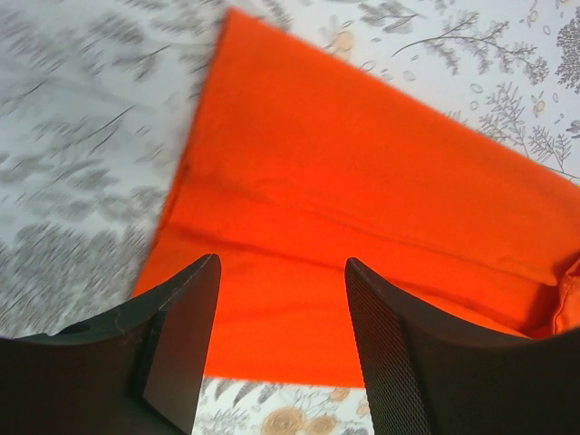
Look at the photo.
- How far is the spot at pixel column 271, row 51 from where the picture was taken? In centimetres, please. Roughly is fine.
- I'd say 20 cm.
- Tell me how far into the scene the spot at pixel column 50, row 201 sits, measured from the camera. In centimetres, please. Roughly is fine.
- Maybe 19 cm.
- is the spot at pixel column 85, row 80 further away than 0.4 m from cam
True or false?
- False
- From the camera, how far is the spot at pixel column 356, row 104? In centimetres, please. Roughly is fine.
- The camera is 22 cm from the spot at pixel column 356, row 104.
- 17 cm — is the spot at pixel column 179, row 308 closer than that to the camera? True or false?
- True
